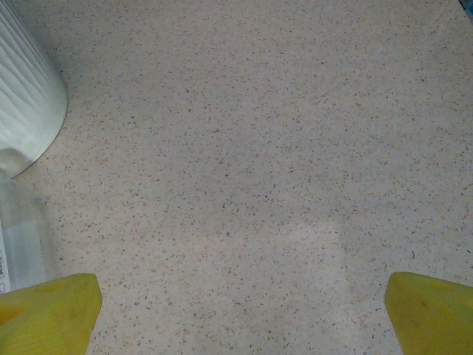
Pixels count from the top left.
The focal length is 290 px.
Looking down from my wrist, is the white label at x=4, y=265 off to my left? Yes or no?
=> yes
How far must the jaws travel forward to reach the level of the white label at x=4, y=265, in mm? Number only.
=> 115
